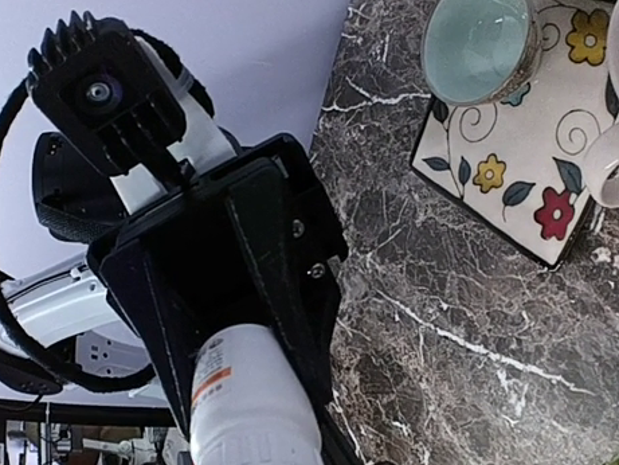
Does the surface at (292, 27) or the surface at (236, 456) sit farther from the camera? surface at (292, 27)
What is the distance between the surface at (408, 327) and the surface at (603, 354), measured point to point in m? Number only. 0.218
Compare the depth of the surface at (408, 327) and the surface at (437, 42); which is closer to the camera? surface at (437, 42)
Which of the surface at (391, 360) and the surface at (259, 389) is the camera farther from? surface at (391, 360)
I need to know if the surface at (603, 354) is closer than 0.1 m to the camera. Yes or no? No
